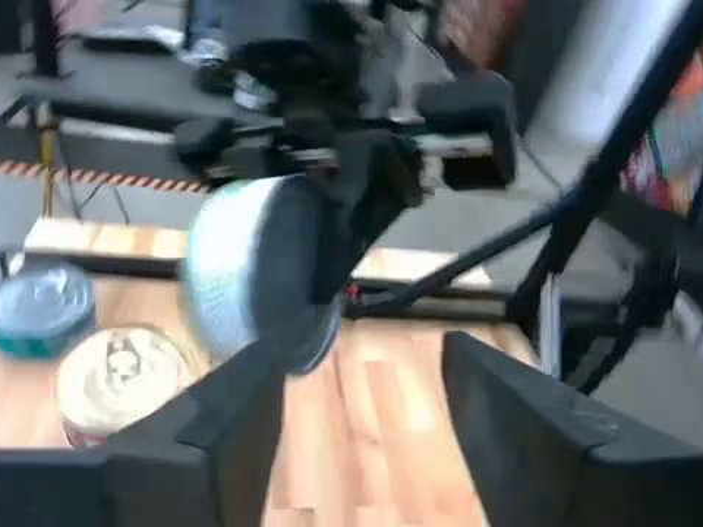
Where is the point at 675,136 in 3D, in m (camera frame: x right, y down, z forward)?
(1.694, -0.663, 2.581)

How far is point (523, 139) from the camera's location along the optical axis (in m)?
4.19

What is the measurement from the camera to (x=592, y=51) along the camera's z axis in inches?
162.45

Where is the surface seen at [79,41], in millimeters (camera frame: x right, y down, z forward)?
(-574, -469, 962)

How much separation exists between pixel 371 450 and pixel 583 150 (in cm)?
444.1

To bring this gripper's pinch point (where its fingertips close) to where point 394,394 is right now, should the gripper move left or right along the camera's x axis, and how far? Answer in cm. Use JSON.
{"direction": "right", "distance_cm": 5.2}

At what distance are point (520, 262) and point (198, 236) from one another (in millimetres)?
690

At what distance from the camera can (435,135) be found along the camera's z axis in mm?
223

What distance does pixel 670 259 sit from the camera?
2.580 ft

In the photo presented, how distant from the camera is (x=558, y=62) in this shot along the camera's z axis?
3909mm

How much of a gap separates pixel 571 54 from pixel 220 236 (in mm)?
4768

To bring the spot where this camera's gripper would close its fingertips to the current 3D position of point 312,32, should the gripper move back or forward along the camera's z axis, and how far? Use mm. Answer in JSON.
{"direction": "forward", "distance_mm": 89}

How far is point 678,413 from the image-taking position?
77.72 inches

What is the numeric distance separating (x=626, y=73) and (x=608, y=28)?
1.355ft

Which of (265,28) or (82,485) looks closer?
(82,485)

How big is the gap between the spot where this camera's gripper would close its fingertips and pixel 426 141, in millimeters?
143

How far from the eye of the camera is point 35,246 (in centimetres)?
66.3

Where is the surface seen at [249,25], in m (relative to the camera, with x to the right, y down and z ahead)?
(-0.044, -0.103, 0.203)

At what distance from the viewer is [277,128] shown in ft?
0.83

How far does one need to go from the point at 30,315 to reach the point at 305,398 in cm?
32.2

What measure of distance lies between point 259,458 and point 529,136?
4.63 metres

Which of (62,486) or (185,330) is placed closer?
(62,486)

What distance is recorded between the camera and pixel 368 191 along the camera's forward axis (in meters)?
0.22

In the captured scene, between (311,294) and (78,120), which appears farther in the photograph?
(78,120)

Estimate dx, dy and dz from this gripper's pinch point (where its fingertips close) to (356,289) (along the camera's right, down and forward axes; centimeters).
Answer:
(0.3, 2.0, 62.7)

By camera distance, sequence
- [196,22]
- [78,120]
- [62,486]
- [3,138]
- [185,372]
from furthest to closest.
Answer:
[3,138]
[196,22]
[78,120]
[185,372]
[62,486]

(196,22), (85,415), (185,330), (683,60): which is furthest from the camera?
(196,22)
